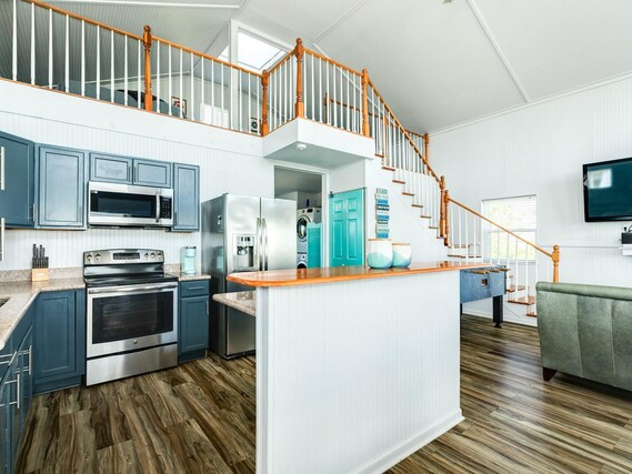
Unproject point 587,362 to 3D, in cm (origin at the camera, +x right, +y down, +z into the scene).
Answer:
(226, 105, 283)

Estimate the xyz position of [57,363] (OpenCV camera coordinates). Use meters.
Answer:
(-2.19, 1.07, 2.71)

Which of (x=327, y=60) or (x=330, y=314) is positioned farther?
(x=327, y=60)

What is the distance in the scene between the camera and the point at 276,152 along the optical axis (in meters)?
4.47

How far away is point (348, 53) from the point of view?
5.53 meters

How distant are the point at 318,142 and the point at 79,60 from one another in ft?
14.7

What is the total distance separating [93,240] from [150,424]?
211 cm

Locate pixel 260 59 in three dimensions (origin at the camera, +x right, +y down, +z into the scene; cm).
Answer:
(-108, -342, 630)

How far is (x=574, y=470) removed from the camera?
1897 mm

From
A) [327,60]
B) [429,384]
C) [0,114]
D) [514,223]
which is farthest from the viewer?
[514,223]

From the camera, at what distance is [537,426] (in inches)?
92.3

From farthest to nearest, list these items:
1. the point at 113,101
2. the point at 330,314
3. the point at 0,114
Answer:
the point at 113,101 > the point at 0,114 > the point at 330,314

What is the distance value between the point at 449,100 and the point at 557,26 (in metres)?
1.72

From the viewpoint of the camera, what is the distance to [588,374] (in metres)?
2.85

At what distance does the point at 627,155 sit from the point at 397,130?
3.12 metres

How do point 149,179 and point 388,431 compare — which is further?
point 149,179

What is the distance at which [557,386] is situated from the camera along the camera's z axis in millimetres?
3010

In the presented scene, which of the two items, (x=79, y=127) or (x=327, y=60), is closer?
(x=79, y=127)

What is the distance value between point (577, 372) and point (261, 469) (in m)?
2.86

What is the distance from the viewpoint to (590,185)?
15.0ft

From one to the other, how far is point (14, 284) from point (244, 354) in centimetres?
225

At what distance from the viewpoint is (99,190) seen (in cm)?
316

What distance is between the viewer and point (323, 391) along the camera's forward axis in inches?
66.0
